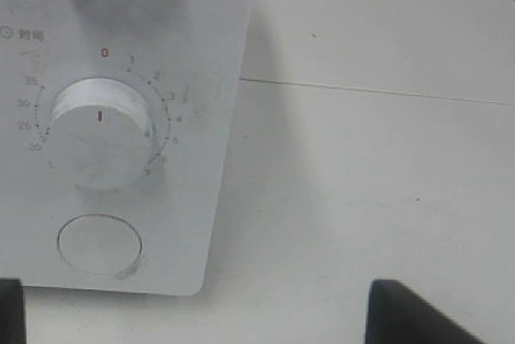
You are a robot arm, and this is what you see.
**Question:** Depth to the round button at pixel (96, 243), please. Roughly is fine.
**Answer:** 26 centimetres

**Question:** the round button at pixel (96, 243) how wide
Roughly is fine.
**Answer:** 4 centimetres

